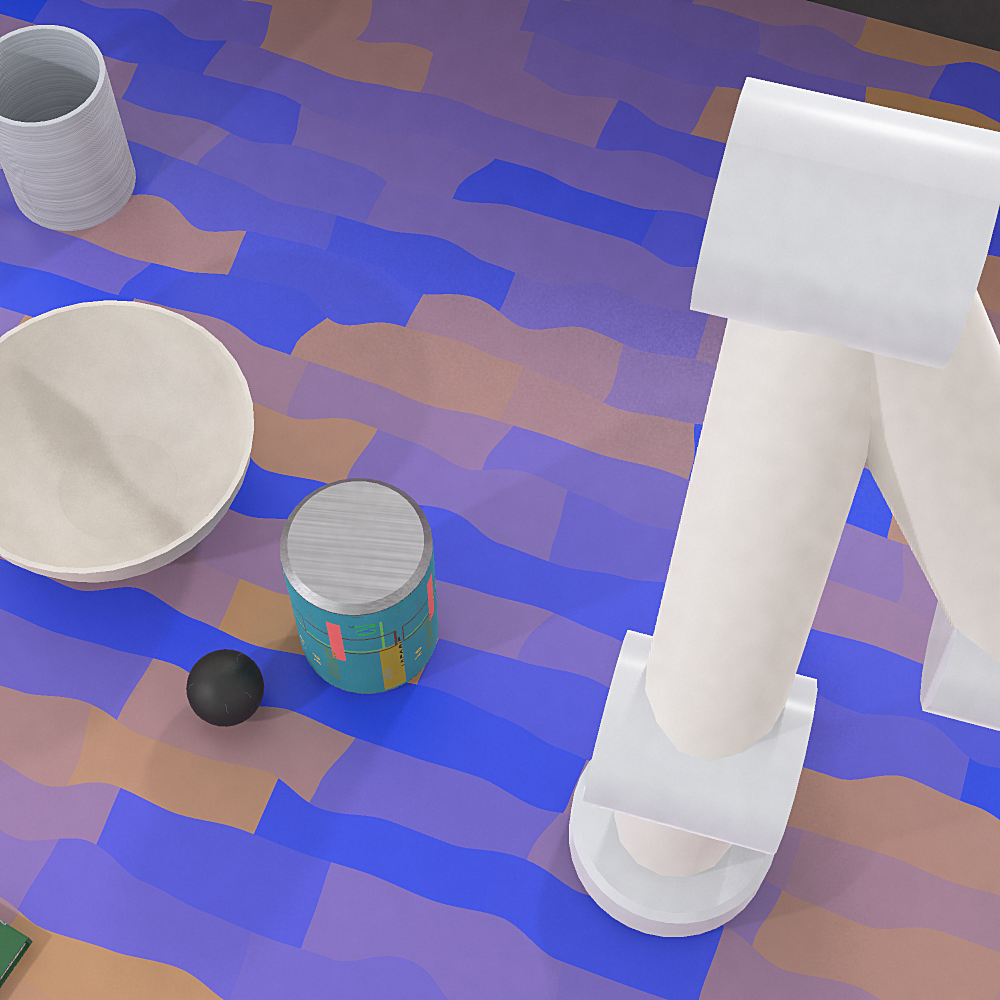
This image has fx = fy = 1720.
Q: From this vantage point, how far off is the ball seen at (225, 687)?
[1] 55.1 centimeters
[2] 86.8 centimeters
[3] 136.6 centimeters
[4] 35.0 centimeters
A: [2] 86.8 centimeters
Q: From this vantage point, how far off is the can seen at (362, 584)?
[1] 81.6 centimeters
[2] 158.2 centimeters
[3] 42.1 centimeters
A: [1] 81.6 centimeters
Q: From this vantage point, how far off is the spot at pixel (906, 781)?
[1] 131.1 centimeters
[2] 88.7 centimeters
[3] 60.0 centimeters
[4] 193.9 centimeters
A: [2] 88.7 centimeters
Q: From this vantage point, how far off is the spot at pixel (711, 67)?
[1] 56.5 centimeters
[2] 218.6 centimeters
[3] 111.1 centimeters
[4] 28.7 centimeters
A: [3] 111.1 centimeters
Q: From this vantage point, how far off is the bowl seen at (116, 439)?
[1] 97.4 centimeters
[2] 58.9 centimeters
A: [1] 97.4 centimeters
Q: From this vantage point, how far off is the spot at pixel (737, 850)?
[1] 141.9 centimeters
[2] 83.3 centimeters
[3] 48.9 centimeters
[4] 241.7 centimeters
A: [2] 83.3 centimeters
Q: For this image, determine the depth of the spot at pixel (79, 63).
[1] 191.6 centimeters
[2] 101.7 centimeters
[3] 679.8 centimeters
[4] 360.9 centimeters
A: [2] 101.7 centimeters
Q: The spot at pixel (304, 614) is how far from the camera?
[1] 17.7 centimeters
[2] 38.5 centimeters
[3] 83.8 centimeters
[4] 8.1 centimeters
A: [3] 83.8 centimeters
